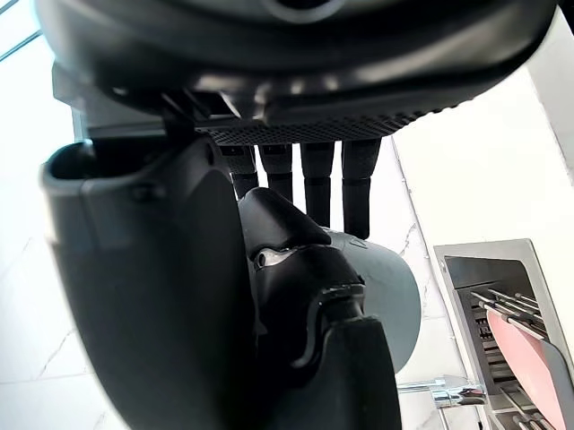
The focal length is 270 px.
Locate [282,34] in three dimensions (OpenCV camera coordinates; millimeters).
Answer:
(-2, -30, 44)

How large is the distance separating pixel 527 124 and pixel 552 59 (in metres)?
0.050

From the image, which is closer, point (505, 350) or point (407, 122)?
point (407, 122)

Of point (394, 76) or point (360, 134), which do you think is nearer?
point (394, 76)

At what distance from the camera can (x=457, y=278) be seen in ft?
1.806

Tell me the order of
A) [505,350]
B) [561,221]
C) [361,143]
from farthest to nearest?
[505,350]
[561,221]
[361,143]

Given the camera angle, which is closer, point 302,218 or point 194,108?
point 194,108

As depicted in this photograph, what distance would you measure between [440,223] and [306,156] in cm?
50.7

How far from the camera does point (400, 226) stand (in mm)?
722

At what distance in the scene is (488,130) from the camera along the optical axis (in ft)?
0.958

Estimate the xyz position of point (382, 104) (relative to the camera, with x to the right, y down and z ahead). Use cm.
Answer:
(2.0, -2.6, 6.0)

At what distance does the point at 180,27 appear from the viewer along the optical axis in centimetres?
4.2

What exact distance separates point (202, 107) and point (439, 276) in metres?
0.746

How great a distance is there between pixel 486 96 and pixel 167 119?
334 mm

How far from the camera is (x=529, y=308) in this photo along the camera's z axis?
0.388 metres

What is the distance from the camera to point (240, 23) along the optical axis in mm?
43

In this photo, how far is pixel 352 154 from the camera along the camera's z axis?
0.407 feet

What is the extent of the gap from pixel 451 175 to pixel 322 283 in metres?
0.446

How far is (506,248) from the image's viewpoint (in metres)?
0.314

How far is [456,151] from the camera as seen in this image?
0.390m

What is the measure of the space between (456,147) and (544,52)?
19.1cm

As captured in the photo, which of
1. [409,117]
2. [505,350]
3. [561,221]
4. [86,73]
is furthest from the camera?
[505,350]

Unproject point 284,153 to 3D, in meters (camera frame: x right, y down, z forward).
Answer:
(-0.004, -0.033, 0.138)
